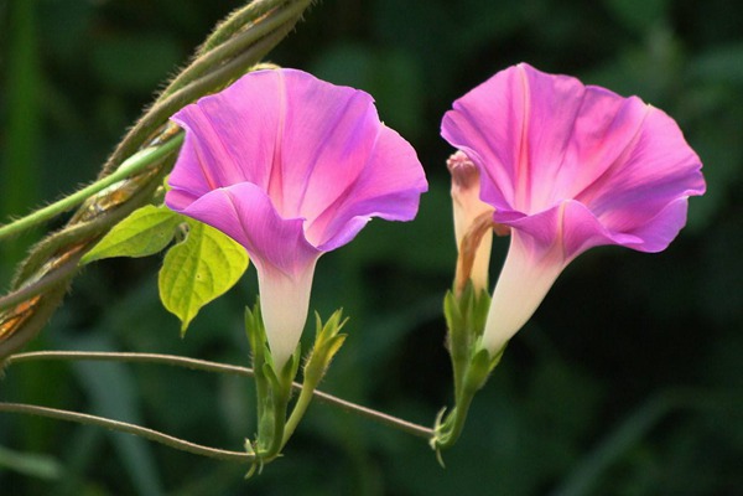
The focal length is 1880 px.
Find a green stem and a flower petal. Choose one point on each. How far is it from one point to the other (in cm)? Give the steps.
Green stem: at (297, 412), depth ≈ 35.6 cm
Flower petal: at (576, 155), depth ≈ 36.2 cm
Difference across the image ≈ 7.2 cm
Depth difference = 36.2 - 35.6 = 0.6 cm
Total distance = √(difference across the image² + depth difference²) = √(7.2² + 0.6²) = 7.2 cm
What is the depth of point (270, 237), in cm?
34.1
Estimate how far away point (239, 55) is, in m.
0.36
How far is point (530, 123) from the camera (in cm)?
35.7
